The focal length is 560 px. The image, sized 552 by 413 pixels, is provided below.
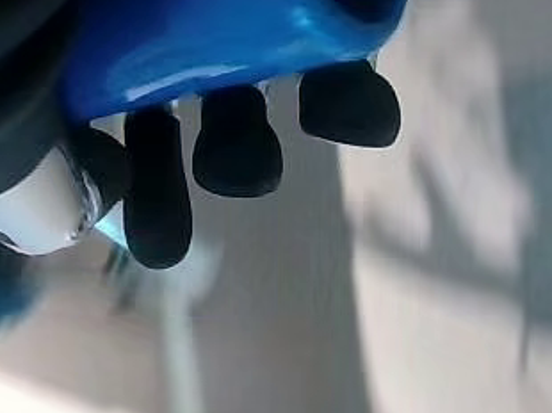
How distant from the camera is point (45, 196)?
0.342 feet

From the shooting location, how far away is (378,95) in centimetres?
15.5

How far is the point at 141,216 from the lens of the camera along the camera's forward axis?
14.2 cm

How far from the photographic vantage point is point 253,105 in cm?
16.0

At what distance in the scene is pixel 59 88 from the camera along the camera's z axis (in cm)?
10.1

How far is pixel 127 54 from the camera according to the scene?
0.092 metres
